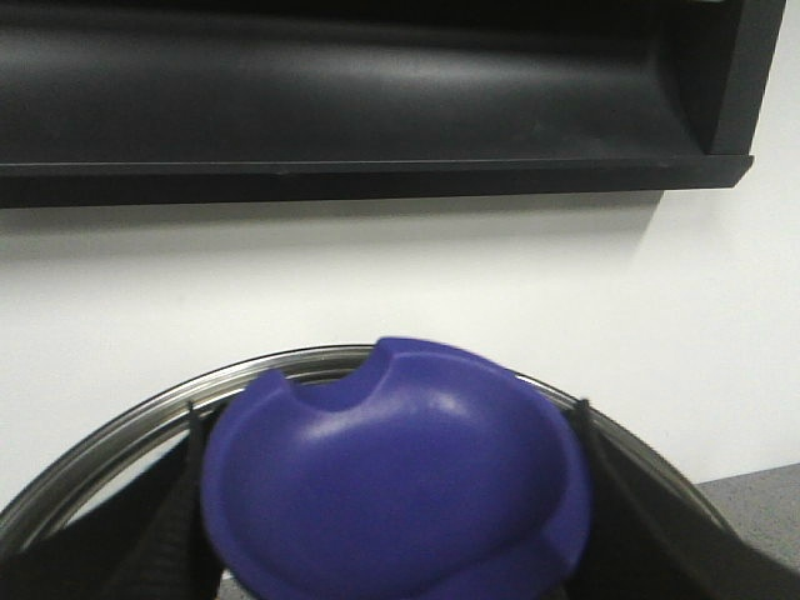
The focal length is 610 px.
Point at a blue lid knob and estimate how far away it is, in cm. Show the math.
Position in the image: (420, 475)
Opposite edges: (204, 469), (586, 469)
Apparent size = 586 - 204 = 382 px
True size ≈ 5.6 cm
Distance from the camera = focal length × true size / apparent size = 610 × 5.6 / 382 = 8.9 cm
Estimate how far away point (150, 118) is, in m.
0.317
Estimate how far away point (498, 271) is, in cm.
45.8
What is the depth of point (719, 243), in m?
0.511
